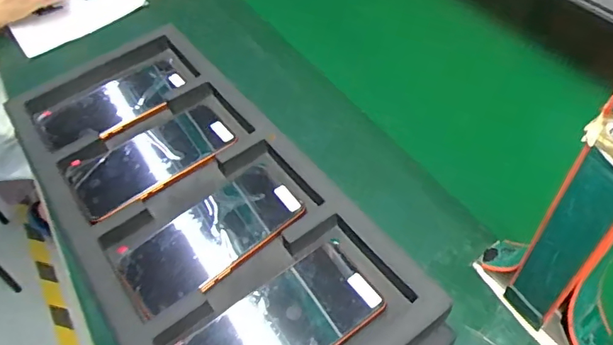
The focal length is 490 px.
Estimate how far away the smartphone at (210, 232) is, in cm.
44.3
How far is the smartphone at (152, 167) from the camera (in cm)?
51.2
